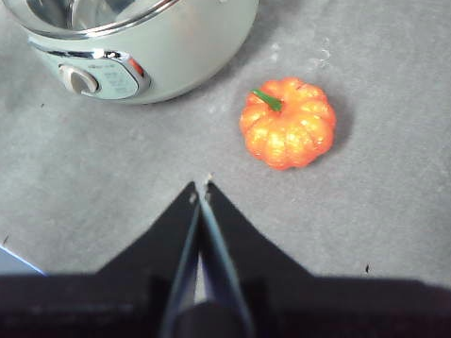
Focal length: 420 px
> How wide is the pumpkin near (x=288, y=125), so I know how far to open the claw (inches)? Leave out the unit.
3.2
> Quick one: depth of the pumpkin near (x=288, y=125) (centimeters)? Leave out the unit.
36.3
